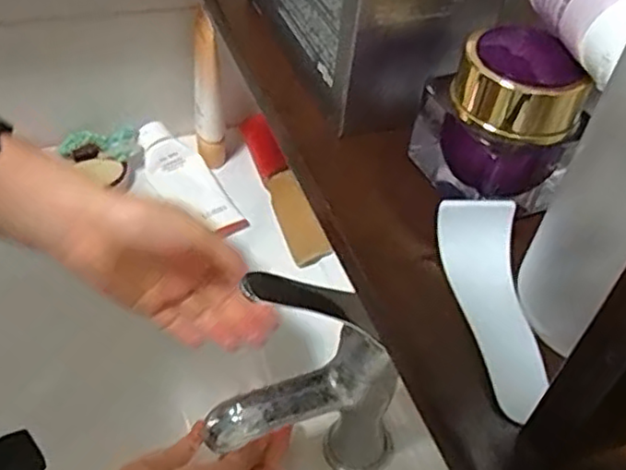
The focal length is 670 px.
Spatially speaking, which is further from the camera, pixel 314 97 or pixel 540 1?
pixel 314 97

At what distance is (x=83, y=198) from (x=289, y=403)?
17.4 centimetres

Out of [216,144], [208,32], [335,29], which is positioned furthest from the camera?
[216,144]

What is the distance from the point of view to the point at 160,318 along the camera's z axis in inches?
18.15

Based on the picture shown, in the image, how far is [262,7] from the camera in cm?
39.3

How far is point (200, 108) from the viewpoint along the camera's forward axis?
0.668 m

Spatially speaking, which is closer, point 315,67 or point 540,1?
point 540,1

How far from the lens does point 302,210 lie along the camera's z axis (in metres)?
0.675

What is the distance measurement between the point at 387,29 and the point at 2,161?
23.2 centimetres

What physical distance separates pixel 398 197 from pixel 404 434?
10.53 inches

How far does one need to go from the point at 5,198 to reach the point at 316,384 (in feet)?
0.706

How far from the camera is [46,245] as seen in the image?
392mm

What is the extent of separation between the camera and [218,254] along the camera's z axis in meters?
0.417

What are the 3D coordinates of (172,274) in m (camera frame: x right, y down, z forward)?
(-0.092, 0.026, 0.437)

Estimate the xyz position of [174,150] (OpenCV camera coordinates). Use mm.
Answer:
(-144, -87, 695)

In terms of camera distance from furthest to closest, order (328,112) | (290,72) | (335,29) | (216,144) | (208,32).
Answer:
(216,144)
(208,32)
(290,72)
(328,112)
(335,29)

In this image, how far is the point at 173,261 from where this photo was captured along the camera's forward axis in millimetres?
415

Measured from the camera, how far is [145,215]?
40.1cm

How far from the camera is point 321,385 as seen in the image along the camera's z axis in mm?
420

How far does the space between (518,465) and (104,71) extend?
0.654m

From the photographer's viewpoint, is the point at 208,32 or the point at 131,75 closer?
the point at 208,32

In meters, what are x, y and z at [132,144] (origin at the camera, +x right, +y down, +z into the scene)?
(-0.187, -0.094, 0.692)
